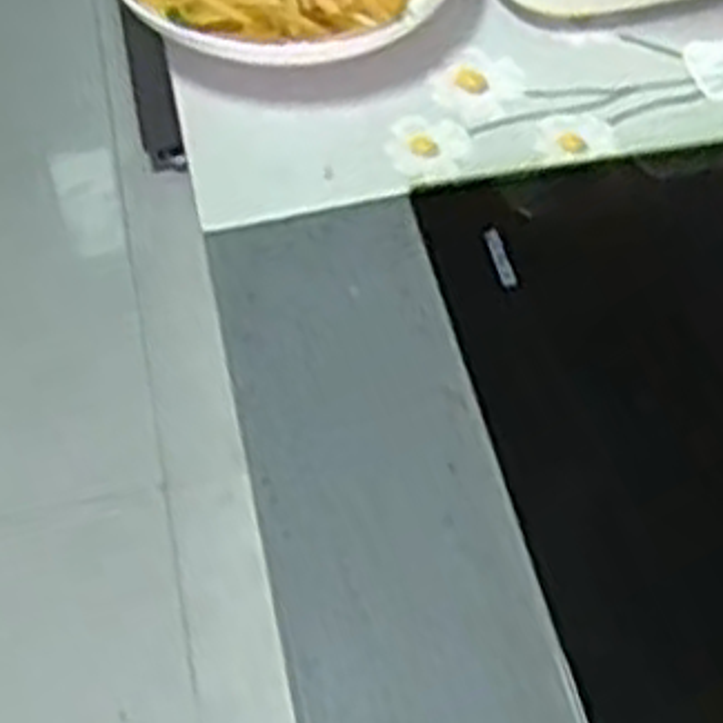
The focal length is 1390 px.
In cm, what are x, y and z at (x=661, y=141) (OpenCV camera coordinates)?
(16.2, -11.9, 73.9)

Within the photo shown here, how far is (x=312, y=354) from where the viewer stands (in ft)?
2.115

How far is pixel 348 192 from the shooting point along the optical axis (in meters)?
0.715

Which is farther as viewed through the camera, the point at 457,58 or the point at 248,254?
the point at 457,58

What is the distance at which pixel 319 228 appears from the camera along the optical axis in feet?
2.313

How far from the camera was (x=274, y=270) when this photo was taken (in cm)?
67.5

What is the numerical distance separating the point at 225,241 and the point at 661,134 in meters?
0.243

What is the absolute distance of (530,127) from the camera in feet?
2.404

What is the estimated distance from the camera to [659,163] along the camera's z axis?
2.364 ft

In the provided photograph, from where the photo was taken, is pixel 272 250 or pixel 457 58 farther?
pixel 457 58

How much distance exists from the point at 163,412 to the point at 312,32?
1.001 metres

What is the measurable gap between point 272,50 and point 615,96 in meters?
0.187

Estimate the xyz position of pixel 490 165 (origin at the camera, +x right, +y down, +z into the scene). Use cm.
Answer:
(6.7, -10.1, 71.6)

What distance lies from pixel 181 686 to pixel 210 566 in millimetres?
124

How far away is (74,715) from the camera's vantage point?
137.4 centimetres

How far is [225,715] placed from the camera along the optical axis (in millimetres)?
1407

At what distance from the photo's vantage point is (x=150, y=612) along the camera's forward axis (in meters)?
1.470

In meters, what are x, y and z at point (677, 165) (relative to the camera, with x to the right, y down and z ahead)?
(0.165, -0.102, 0.717)

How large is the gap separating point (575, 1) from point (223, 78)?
0.204 m

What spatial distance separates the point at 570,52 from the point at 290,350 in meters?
0.256
